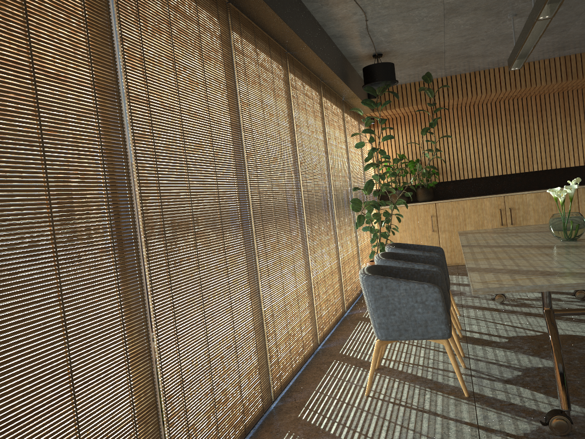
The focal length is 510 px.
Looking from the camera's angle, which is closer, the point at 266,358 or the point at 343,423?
the point at 343,423

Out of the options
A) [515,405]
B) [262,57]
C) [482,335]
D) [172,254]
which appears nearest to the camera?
[172,254]

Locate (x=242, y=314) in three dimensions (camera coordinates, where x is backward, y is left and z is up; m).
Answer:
(-3.48, 0.34, -0.65)

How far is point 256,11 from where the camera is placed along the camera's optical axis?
4.01 m

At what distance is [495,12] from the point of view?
595 cm

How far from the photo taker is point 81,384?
6.43ft

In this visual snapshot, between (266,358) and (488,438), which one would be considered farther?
(266,358)

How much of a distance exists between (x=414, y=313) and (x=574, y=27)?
5501 mm

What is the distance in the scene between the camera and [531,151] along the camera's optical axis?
9988 millimetres

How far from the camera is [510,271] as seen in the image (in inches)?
130

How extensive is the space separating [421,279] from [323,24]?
10.4 ft

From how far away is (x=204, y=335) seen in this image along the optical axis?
2932 mm

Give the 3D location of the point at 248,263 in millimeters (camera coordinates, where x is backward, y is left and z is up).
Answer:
(-3661, 320, -316)

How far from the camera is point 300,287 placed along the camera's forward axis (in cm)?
482

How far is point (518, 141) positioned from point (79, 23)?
30.7 feet

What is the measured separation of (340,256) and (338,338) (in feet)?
4.48

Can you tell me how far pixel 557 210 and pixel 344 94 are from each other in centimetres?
466

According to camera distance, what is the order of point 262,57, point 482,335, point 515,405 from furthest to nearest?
point 482,335, point 262,57, point 515,405

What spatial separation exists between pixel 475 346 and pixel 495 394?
1172mm

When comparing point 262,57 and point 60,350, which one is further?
point 262,57

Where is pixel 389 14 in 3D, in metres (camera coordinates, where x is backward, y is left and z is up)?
(-5.63, -1.08, 2.28)

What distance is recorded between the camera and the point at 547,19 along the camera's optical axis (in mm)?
4469

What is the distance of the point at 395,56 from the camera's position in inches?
291
